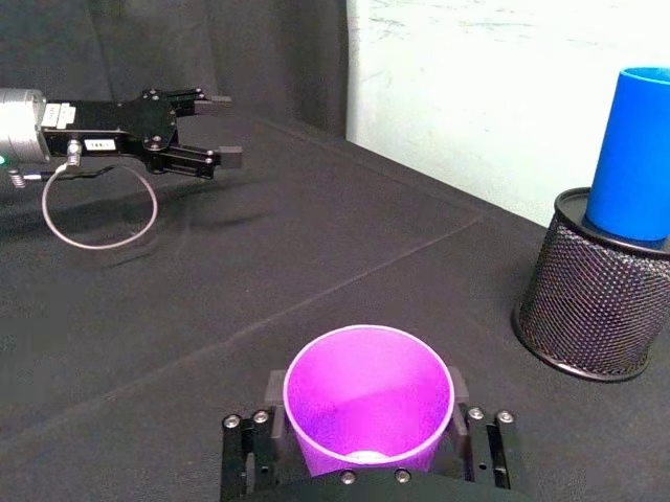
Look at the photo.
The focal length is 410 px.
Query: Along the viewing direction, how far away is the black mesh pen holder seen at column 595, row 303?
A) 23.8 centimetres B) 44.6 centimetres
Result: A
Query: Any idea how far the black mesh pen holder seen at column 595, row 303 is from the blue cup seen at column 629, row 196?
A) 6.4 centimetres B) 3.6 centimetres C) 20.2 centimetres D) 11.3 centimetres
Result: A
